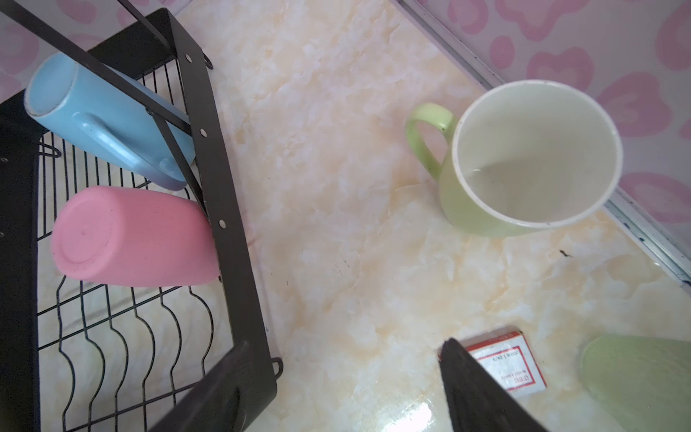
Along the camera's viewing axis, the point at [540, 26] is 23 cm out.
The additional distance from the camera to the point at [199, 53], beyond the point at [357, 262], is 6 cm.
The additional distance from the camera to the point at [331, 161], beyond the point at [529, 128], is 11 cm.
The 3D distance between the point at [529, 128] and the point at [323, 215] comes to 19 cm.
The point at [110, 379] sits 26 cm from the camera.
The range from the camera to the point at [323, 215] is 26 cm.
